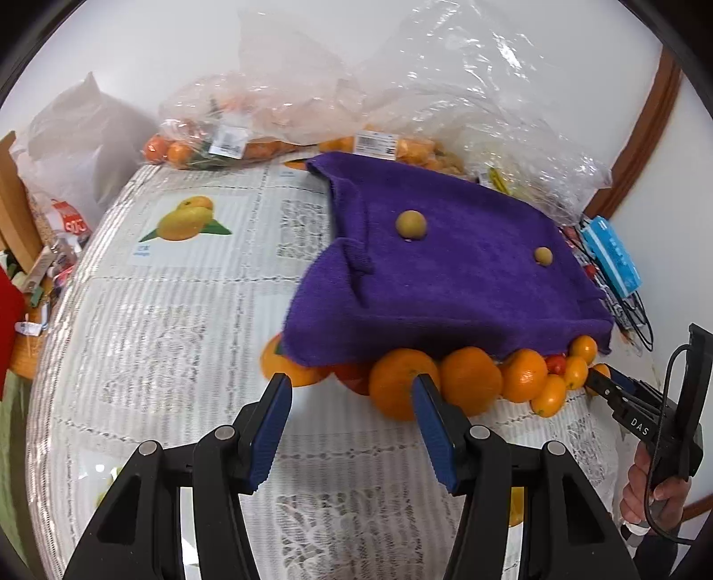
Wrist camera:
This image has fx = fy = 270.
- Depth to the surface at x=366, y=269, please.
- approx. 7.9 inches
- Distance of the surface at x=272, y=503 from the lens?
- approx. 4.5 inches
- Depth to the surface at x=249, y=468, please.
- approx. 2.6 inches
- Is the surface at x=450, y=246 in excess of 23 inches from the lens?
- no
- closer one? the surface at x=448, y=503 / the surface at x=390, y=276
- the surface at x=448, y=503
- Estimate the distance that separates the surface at x=272, y=503 and the surface at x=249, y=468.
- approx. 2.9 inches
